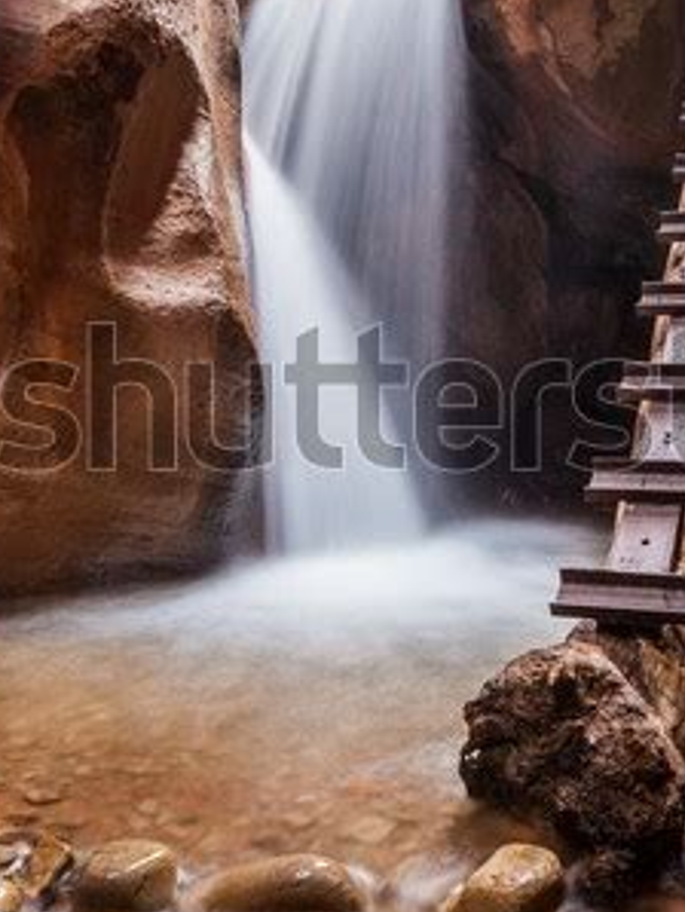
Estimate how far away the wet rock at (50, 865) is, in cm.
285.7
